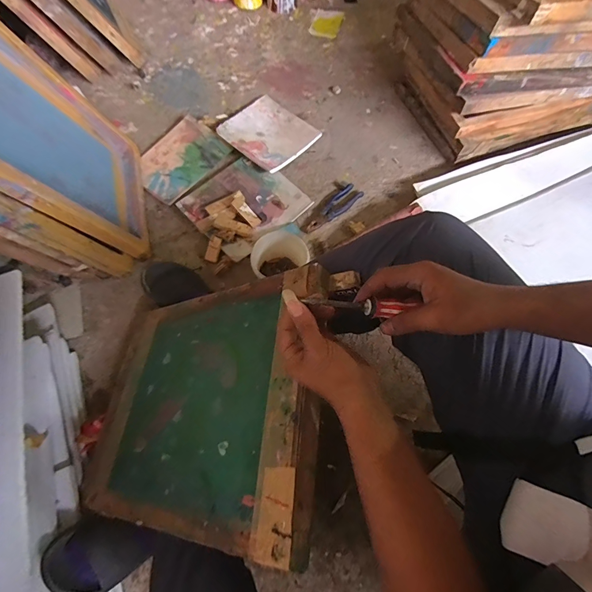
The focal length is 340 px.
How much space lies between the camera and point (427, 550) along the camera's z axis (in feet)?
1.038

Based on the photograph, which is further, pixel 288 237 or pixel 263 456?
pixel 288 237

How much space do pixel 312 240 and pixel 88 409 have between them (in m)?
0.626

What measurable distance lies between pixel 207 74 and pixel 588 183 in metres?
1.099

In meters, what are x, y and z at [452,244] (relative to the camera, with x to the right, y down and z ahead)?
(0.199, -0.065, 0.436)

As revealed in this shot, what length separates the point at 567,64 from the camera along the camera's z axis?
816 mm

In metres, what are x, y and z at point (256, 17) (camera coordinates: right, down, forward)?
(-0.135, -0.938, 1.160)

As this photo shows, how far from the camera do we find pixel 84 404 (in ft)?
2.333

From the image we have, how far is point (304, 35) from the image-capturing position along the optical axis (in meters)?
1.132

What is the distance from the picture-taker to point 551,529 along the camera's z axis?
0.315 m

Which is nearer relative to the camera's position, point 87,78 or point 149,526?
point 149,526

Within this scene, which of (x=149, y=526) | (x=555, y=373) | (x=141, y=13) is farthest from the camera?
(x=141, y=13)

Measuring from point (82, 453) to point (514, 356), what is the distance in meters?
0.731

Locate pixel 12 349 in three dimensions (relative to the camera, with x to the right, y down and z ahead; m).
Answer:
(-0.471, 0.089, 0.572)

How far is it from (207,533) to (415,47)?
3.794 feet

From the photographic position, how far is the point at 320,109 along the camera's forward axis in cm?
103.8

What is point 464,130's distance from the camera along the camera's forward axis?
0.883m

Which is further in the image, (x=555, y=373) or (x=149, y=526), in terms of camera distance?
(x=149, y=526)

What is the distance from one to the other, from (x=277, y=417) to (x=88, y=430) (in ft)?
1.420

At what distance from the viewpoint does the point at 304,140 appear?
97.2 centimetres

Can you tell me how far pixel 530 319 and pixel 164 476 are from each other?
20.15 inches

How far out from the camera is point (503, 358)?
16.60 inches

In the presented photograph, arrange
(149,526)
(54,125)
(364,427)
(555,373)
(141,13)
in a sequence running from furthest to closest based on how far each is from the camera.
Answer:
(141,13) > (54,125) > (149,526) > (555,373) > (364,427)
